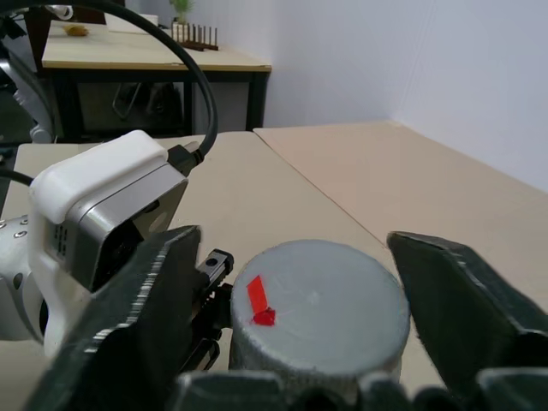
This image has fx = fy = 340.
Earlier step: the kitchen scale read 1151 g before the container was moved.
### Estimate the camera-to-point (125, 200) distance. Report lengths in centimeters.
11.0

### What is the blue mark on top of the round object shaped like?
The mark on top of the round object is red, not blue, and looks like a short strip with a bent end.

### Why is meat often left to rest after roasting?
So it keeps its juices

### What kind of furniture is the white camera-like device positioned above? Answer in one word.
Table

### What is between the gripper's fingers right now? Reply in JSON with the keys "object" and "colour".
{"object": "round, flat-topped object", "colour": "grey"}

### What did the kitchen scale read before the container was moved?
1151 g

